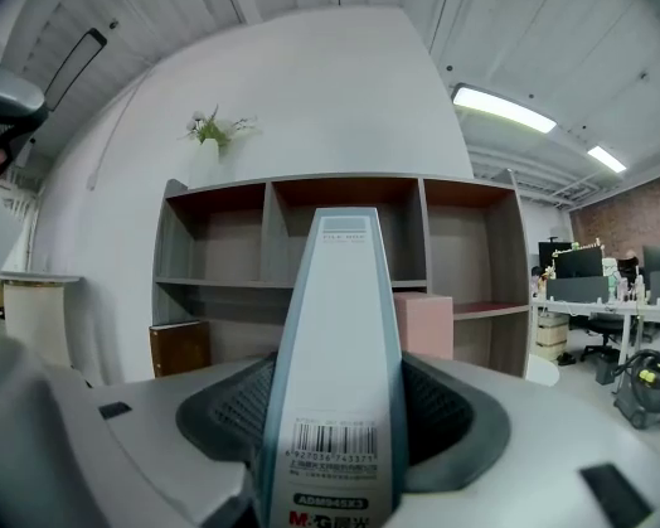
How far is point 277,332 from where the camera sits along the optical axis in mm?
472

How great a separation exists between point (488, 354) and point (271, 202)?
0.673 metres

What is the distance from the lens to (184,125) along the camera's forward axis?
60.5 centimetres

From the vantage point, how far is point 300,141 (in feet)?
1.741

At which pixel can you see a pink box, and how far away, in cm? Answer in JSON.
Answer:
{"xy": [425, 321], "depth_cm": 19.5}

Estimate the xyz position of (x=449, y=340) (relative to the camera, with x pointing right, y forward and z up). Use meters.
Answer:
(0.138, 0.189, -0.090)

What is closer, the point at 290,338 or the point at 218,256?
the point at 290,338

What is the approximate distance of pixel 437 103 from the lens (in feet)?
1.644

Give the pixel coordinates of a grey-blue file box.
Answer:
(330, 364)

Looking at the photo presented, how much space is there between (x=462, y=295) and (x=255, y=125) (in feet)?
2.758

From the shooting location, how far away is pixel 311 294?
0.111 meters

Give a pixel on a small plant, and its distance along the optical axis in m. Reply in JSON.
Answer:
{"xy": [217, 130], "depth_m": 0.462}

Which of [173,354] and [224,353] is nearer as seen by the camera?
[173,354]

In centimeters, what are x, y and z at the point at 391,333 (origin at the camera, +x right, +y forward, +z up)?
(3.2, 9.5, -3.7)

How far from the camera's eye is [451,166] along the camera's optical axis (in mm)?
475

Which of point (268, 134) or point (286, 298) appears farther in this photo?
point (268, 134)

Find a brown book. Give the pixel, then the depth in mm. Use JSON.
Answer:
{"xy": [178, 349], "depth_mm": 377}

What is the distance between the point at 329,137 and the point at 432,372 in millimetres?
630

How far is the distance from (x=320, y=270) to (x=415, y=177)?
332 millimetres

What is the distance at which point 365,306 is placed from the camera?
0.104m

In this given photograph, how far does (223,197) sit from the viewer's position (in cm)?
42.8
